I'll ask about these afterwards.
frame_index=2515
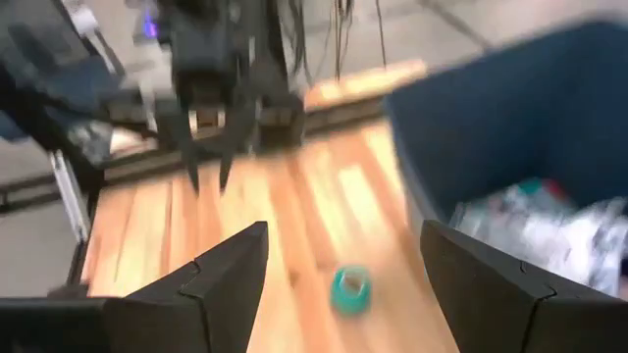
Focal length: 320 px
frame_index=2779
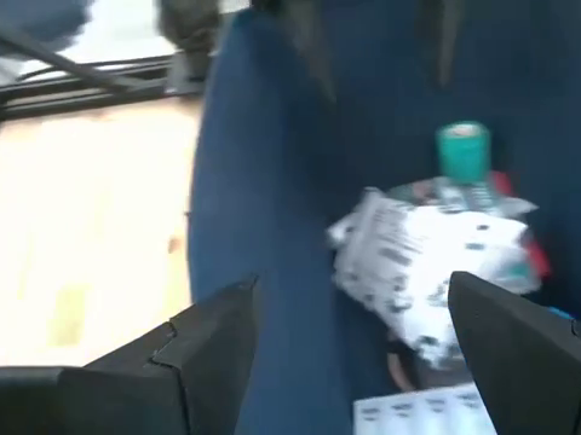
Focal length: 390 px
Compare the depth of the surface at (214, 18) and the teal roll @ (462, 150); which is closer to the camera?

teal roll @ (462, 150)

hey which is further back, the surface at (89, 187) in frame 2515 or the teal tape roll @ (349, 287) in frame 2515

surface at (89, 187) in frame 2515

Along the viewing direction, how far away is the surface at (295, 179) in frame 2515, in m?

0.602

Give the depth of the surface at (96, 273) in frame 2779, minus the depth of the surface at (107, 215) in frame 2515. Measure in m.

-0.076

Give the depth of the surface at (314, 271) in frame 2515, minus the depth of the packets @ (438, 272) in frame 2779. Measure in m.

0.183

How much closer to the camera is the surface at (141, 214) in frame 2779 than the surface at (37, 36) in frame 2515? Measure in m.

0.913

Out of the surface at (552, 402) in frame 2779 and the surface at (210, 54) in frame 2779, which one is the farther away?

surface at (210, 54) in frame 2779

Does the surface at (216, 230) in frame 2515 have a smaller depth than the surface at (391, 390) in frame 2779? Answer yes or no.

No

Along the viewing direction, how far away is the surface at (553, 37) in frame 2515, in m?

0.345

